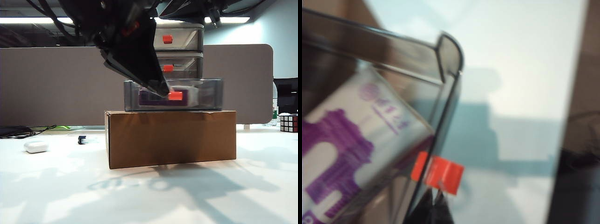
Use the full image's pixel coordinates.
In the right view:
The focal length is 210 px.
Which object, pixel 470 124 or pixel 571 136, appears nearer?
pixel 470 124

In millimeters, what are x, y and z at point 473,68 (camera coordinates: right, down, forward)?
(22, -52, 253)

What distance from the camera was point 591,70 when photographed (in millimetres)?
1026

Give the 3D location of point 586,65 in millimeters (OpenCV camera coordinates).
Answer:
(639, -229, 1034)

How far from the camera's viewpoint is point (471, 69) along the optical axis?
253 mm

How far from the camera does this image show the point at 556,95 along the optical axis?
0.777ft

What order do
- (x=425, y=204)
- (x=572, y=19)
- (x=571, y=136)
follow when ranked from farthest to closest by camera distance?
1. (x=571, y=136)
2. (x=572, y=19)
3. (x=425, y=204)

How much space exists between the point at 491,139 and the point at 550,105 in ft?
0.25

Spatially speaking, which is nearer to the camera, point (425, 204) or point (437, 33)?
point (425, 204)

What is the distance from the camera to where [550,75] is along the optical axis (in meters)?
0.24

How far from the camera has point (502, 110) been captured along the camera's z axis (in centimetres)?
23.7

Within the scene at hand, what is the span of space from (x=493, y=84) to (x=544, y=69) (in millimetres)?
62

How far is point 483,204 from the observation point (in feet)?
0.69

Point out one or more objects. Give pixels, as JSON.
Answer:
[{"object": "red-orange handle", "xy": [438, 174]}]

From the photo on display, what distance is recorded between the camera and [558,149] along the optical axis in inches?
8.69

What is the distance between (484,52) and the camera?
25.8 cm

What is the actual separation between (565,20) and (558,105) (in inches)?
4.41

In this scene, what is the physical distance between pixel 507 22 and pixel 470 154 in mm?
169
